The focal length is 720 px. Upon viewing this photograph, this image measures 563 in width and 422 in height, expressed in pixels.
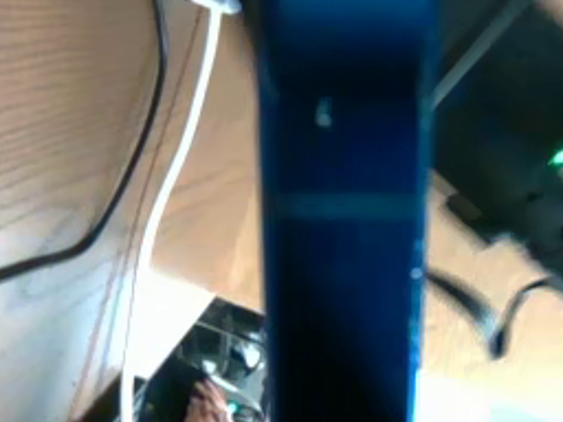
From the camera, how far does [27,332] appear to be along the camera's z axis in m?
0.397

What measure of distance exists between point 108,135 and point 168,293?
0.969ft

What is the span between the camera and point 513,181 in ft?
0.578

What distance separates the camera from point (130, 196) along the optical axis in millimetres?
481

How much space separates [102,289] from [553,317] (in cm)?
61.1

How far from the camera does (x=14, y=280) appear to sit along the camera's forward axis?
0.360 metres

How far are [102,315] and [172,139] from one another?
13.3 centimetres

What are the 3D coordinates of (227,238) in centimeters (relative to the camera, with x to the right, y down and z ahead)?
(-6.2, 3.3, 87.3)

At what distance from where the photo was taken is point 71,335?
469 mm

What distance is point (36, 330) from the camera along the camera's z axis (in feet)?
1.343

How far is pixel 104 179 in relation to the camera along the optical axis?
428 mm

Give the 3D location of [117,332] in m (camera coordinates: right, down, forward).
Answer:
(-0.125, 0.094, 0.567)

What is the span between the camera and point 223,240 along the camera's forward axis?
33.95 inches

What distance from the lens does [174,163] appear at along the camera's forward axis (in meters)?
0.508

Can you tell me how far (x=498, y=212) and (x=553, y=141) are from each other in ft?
0.084

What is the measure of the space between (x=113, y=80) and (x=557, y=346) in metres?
0.711

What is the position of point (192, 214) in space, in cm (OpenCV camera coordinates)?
(-8.0, 0.3, 67.0)

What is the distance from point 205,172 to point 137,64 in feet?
0.824
